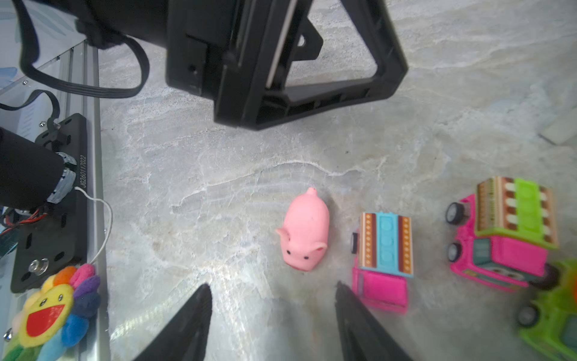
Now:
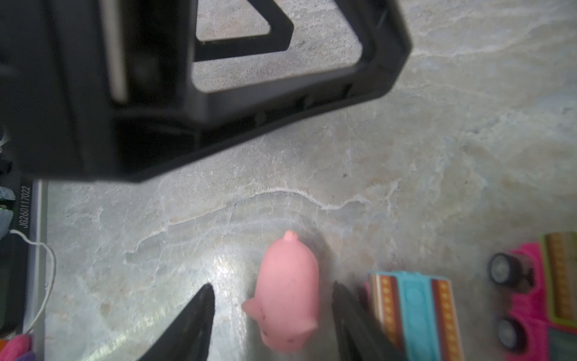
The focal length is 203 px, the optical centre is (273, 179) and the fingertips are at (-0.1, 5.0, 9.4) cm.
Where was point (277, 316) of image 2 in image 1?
[298, 241]
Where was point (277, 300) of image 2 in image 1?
[299, 230]
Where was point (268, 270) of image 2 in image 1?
[294, 212]
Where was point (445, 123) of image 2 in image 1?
[424, 117]
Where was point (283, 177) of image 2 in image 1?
[299, 152]
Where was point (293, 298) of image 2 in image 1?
[310, 230]
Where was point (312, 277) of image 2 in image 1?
[324, 217]
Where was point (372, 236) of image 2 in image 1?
[365, 194]
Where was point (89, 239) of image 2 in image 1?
[140, 196]
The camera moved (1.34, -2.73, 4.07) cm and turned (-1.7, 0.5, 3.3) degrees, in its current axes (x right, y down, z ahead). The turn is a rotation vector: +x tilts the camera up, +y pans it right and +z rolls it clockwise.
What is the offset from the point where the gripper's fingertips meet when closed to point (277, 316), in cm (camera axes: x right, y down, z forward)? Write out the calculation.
Same point in image 1: (298, 241)
Lens distortion: small
With the camera's turn undone = (298, 241) rotated by (1.7, -0.5, -3.3) degrees = (299, 233)
Parallax in y = 233 - 316 = -83 px
Pixels from centre = 233 - 179 = 54 px
Depth = (focal length * move down - pixels from centre * move ahead) / parallax = (203 * (-2.73) - 54 * 4.07) / (-83) = (-554.19 - 219.78) / (-83) = -773.97 / (-83) = 9.3 cm
Right of the camera: about 0.2 cm
Down from the camera: about 5.9 cm
From the fingertips = (right, down, depth) - fingertips = (0.2, 5.9, 9.3) - (-0.1, 5.0, 9.4) = (0.3, 0.9, -0.1) cm
Between the fingers? yes
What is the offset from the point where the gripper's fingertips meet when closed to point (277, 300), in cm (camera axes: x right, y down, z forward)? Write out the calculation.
Same point in image 1: (299, 230)
Lens distortion: small
With the camera's turn undone = (299, 230) rotated by (1.7, -0.5, -3.3) degrees = (300, 222)
Parallax in y = 222 - 300 = -78 px
Pixels from centre = 222 - 179 = 43 px
Depth = (focal length * move down - pixels from centre * move ahead) / parallax = (203 * (-2.73) - 43 * 4.07) / (-78) = (-554.19 - 175.01) / (-78) = -729.2 / (-78) = 9.3 cm
Right of the camera: about 0.2 cm
Down from the camera: about 5.2 cm
From the fingertips = (right, down, depth) - fingertips = (0.2, 5.2, 9.3) - (-0.1, 5.0, 9.4) = (0.3, 0.2, -0.1) cm
Between the fingers? yes
